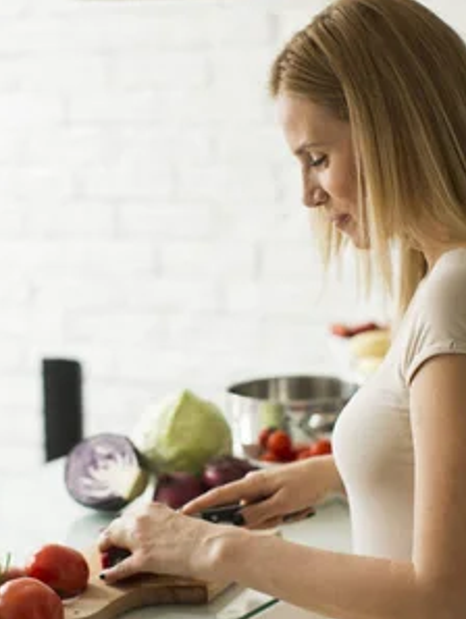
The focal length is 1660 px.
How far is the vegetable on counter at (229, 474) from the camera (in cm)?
222.1
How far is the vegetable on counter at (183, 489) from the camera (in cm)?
220.8
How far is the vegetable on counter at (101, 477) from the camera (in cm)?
226.8
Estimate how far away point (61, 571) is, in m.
1.834
